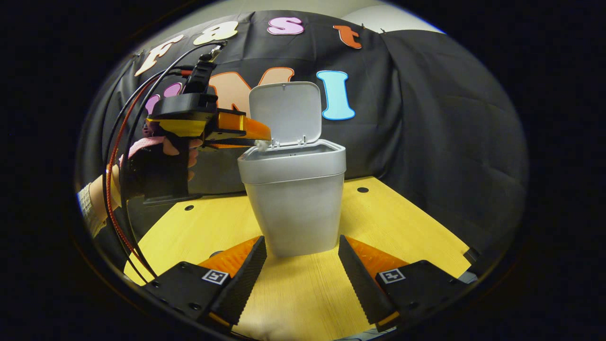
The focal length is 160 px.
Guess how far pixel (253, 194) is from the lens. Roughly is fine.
26 cm.
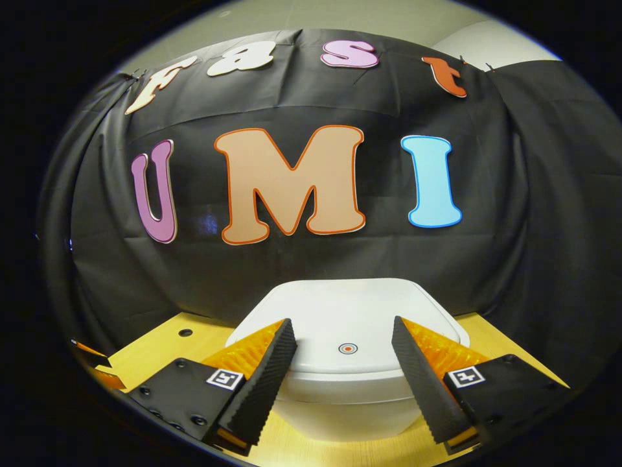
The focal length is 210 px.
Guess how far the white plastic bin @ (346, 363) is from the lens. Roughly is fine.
12 cm.
